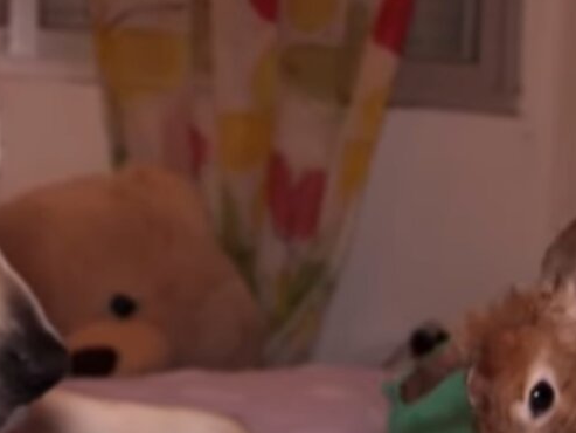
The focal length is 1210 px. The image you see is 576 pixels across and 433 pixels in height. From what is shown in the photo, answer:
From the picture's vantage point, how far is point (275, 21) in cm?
257

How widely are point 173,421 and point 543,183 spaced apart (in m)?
1.77

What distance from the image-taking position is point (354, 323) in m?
2.89

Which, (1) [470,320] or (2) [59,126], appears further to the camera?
(2) [59,126]

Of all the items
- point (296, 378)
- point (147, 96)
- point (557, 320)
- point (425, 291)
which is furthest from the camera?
point (425, 291)

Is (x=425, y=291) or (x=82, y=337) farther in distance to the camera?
(x=425, y=291)

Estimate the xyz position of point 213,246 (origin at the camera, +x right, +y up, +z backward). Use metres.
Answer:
(-0.15, -0.06, -2.43)

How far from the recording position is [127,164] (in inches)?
98.4

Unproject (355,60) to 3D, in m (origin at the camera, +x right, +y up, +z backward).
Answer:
(0.15, 0.34, -2.68)

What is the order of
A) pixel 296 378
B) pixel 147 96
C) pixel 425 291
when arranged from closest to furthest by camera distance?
1. pixel 296 378
2. pixel 147 96
3. pixel 425 291

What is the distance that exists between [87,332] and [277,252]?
0.54 m

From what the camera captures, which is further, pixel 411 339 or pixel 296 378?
pixel 411 339

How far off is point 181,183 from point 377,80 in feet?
1.71

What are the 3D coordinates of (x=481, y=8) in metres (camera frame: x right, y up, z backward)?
(0.48, 0.52, -3.06)

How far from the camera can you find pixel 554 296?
1021 mm

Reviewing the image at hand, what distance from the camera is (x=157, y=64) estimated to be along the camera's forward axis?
8.20ft

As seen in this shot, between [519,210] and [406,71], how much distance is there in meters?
0.44

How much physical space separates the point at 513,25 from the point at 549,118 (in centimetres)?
24

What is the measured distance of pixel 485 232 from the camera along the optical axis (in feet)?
9.82

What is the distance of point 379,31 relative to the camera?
2.66 m

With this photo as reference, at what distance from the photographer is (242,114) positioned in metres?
2.54

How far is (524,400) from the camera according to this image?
98 centimetres

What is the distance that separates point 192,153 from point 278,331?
0.43 meters
